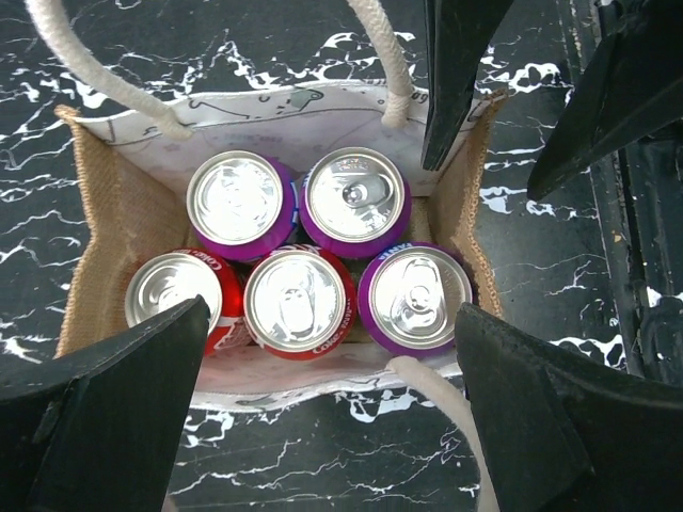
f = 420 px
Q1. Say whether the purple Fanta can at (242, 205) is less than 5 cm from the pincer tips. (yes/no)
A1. no

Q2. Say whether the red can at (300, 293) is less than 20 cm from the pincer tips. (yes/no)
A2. yes

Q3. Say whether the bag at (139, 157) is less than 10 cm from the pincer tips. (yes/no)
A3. no

